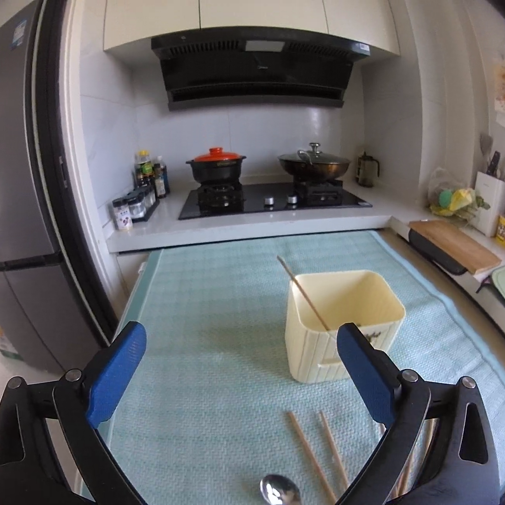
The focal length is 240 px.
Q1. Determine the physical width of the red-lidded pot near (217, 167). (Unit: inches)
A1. 8.0 in

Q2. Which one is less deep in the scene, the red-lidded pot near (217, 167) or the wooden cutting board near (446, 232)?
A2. the wooden cutting board

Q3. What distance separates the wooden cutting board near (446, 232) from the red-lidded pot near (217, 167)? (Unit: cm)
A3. 87.3 cm

